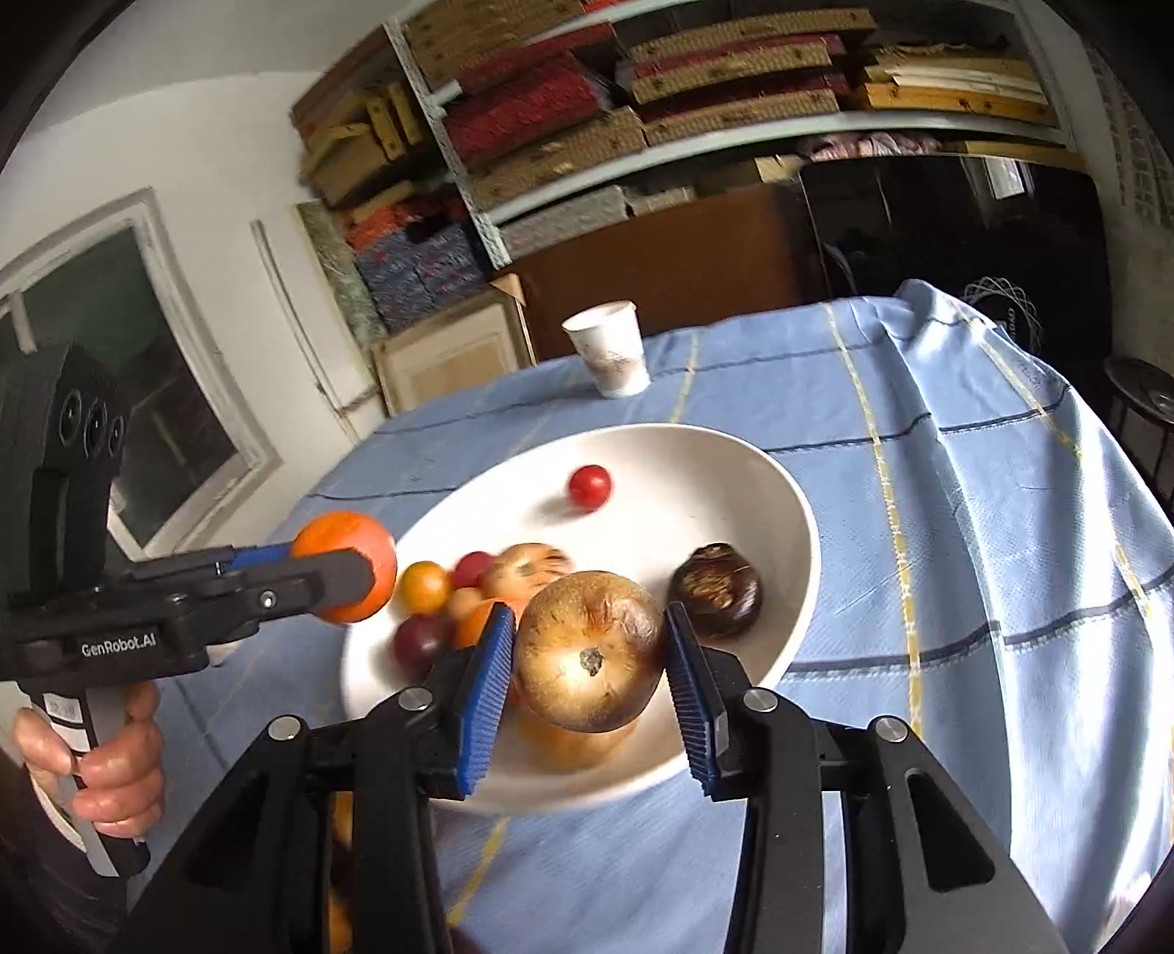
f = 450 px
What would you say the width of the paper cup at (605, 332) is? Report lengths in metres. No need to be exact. Around 0.06 metres.
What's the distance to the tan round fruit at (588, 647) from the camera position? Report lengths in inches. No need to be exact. Around 4 inches.
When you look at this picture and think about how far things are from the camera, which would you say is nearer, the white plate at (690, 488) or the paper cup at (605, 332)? The white plate.
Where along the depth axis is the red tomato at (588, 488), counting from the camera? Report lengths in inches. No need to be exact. Around 11 inches.
